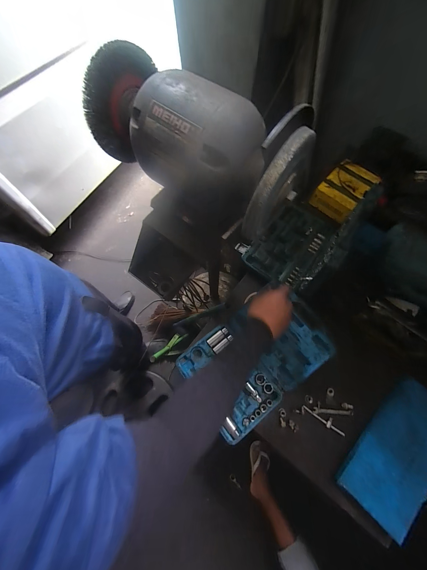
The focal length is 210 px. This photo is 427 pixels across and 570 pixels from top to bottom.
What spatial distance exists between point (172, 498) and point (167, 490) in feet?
0.156

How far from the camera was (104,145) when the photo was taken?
338 mm

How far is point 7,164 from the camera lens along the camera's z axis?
91.7 cm

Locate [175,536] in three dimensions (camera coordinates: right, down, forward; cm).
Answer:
(-19.8, 129.3, 108.1)

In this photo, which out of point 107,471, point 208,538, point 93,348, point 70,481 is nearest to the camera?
point 70,481

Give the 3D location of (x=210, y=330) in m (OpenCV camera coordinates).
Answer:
(-0.007, 0.129, 0.601)

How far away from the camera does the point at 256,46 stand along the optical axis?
2.655 ft

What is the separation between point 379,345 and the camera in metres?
0.588

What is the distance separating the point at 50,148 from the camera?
3.435 feet

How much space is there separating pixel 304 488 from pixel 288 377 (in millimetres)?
1363

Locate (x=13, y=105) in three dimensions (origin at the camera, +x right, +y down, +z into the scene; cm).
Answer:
(-84.0, -75.3, 88.1)

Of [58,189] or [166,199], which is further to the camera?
[58,189]

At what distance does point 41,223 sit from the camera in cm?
115.6

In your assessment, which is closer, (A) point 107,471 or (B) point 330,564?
(A) point 107,471

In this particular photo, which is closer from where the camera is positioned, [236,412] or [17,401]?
[17,401]

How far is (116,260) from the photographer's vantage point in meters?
1.556

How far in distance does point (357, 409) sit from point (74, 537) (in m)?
0.628

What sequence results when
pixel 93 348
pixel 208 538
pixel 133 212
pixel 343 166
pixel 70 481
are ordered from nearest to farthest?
pixel 70 481
pixel 93 348
pixel 343 166
pixel 208 538
pixel 133 212

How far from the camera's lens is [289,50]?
77.0 cm

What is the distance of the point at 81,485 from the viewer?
159 millimetres

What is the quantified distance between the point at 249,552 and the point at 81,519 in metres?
1.423

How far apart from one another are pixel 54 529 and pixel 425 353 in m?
0.769
